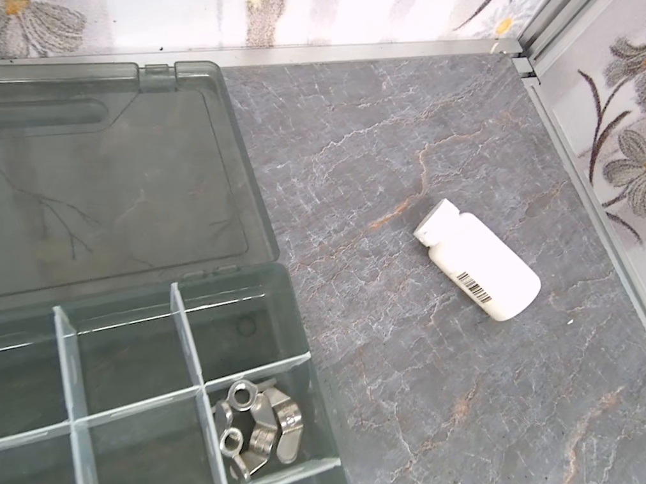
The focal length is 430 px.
The length of the white bottle near (479,261) is about 10.9 cm.
Relative to the camera, the white bottle near (479,261) sits at a depth of 35.5 cm.
Seen from the camera, the smoky lid near (15,189) lies at a depth of 31.2 cm.
